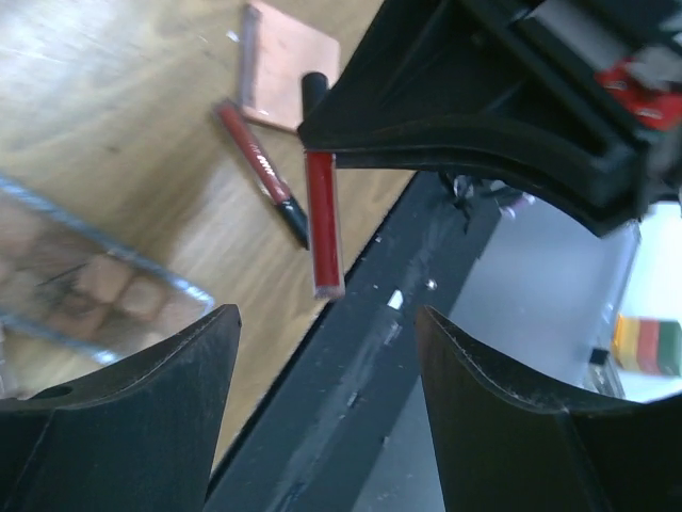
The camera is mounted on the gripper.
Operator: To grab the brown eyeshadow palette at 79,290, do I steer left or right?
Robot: left
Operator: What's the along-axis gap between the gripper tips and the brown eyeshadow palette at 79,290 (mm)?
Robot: 28 mm
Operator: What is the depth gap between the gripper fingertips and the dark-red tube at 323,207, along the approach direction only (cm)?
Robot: 4.5 cm
